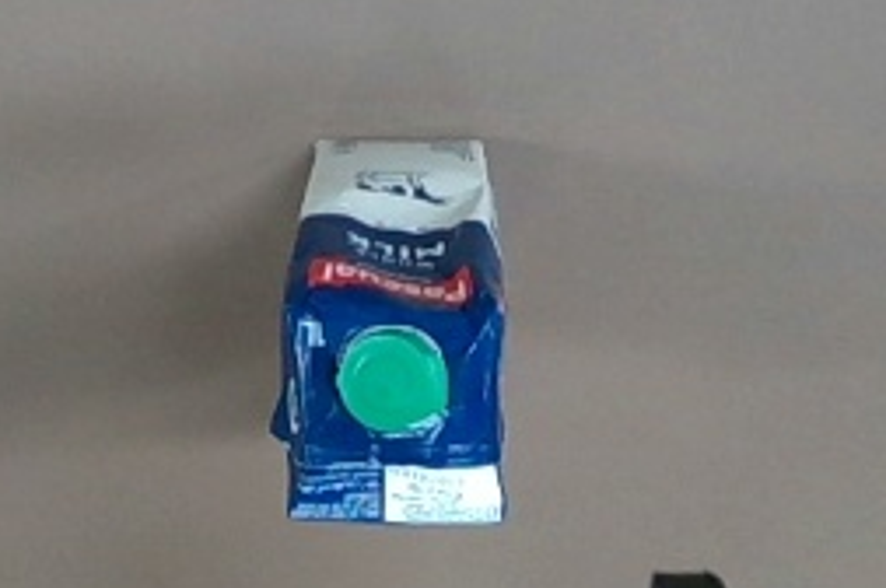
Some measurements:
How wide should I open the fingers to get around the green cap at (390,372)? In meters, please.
0.034 meters.
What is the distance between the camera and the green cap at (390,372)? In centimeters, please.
42.1 centimeters.
